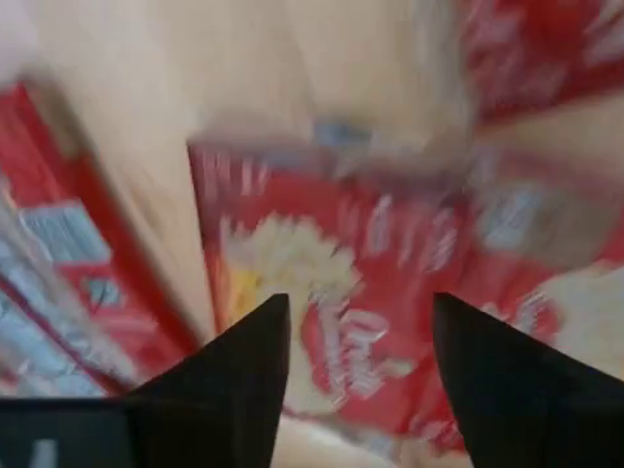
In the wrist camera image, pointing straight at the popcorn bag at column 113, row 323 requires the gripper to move down.
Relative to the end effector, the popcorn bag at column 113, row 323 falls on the left.
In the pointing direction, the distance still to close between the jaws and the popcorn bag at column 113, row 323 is 0.107 m.
